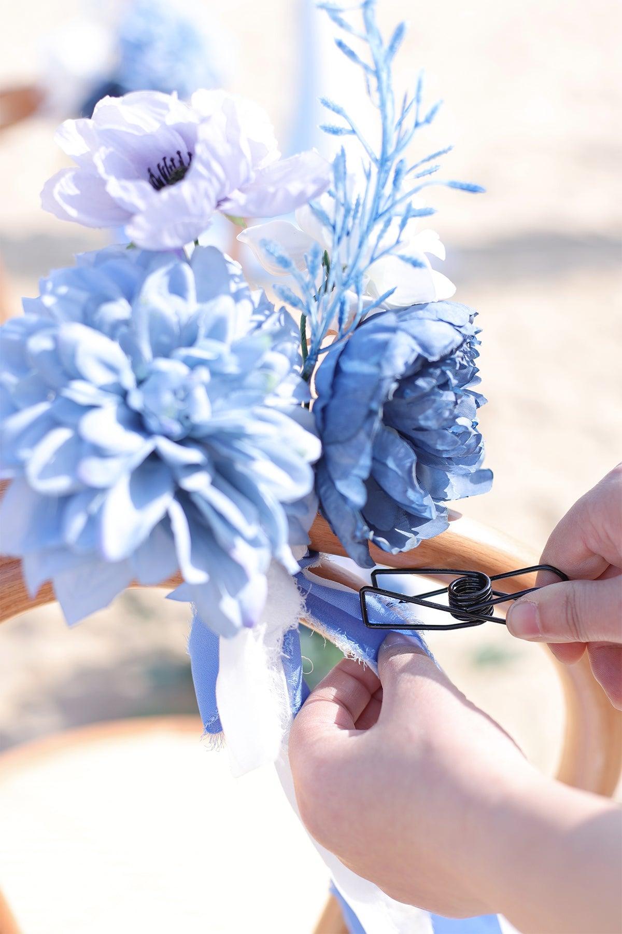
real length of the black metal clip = 6.0 cm
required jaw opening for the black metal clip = 1.7 cm
